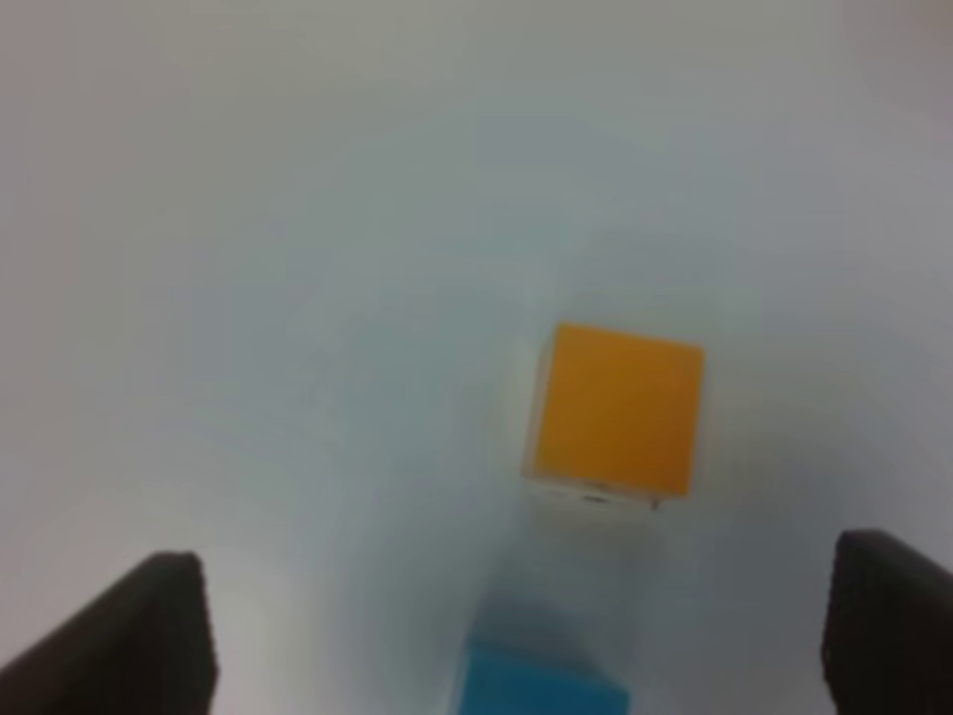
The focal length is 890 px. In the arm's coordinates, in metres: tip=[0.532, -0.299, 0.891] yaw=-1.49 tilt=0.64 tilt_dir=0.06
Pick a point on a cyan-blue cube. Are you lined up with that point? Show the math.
Cyan-blue cube: at (538, 688)
Going straight down, the gripper lands at: (480, 590)
Offset right in the picture ≈ 0.013 m
Offset up in the picture ≈ -0.022 m
Picture right, in the arm's axes = (cos(yaw), sin(yaw)) = (cos(-1.49), sin(-1.49)) = (0.081, -0.997)
Picture up, in the arm's axes = (-sin(yaw), cos(yaw)) = (0.997, 0.081)
Move = offset right × picture right + offset up × picture up = 0.013 × (0.081, -0.997) + (-0.022) × (0.997, 0.081) = (-0.021, -0.015) m
Goal = tip + move = (0.532, -0.299) + (-0.021, -0.015) = (0.511, -0.314) m
Length of the move = √((-0.021)² + (-0.015)²) = 0.026 m
Lined up (within 0.02 m)? 0.026 ≥ 0.02, so no
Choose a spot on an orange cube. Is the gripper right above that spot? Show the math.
Orange cube: at (620, 410)
Going straight down, the gripper lands at: (480, 590)
Offset right in the picture ≈ 0.036 m
Offset up in the picture ≈ 0.045 m
Picture right, in the arm's axes = (cos(yaw), sin(yaw)) = (cos(-1.49), sin(-1.49)) = (0.081, -0.997)
Picture up, in the arm's axes = (-sin(yaw), cos(yaw)) = (0.997, 0.081)
Move = offset right × picture right + offset up × picture up = 0.036 × (0.081, -0.997) + 0.045 × (0.997, 0.081) = (0.048, -0.032) m
Goal = tip + move = (0.532, -0.299) + (0.048, -0.032) = (0.580, -0.331) m
Length of the move = √(0.048² + (-0.032)²) = 0.058 m
Lined up (within 0.02 m)? 0.058 ≥ 0.02, so no
